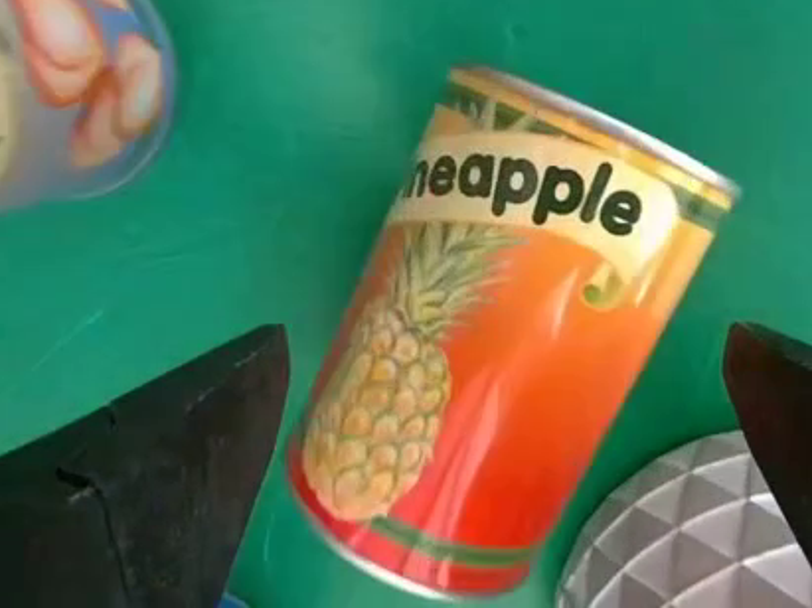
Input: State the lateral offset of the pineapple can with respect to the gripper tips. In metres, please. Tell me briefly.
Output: That's 0.003 meters left.
